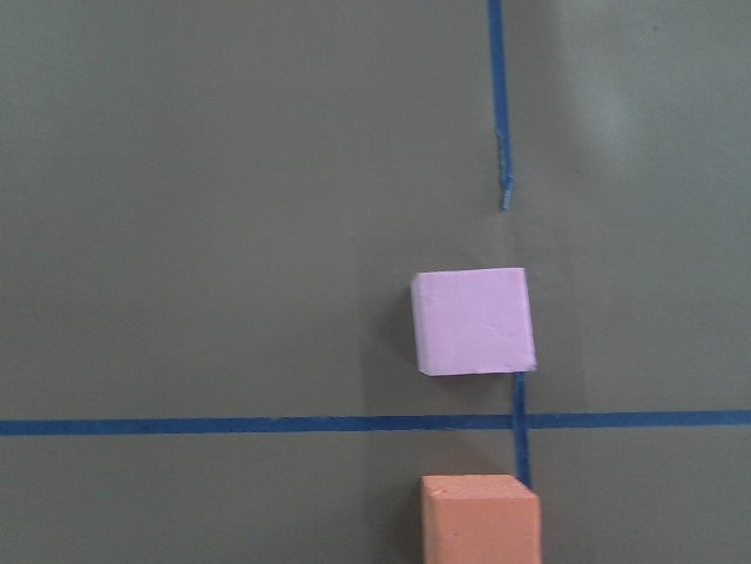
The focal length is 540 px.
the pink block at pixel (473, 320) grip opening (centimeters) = 6.7
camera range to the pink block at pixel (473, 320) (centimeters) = 32.0
